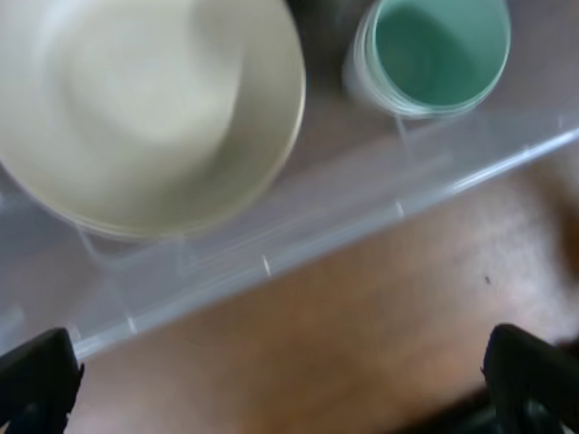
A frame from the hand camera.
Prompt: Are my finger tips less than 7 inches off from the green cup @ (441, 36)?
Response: no

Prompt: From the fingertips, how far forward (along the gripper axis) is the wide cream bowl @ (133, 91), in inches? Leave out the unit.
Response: 9.6

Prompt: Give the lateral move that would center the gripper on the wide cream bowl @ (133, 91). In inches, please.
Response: left: 4.4

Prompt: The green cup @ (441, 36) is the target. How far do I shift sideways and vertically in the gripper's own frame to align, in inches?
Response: right: 4.1, up: 1.7

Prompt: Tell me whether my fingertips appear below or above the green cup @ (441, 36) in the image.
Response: below

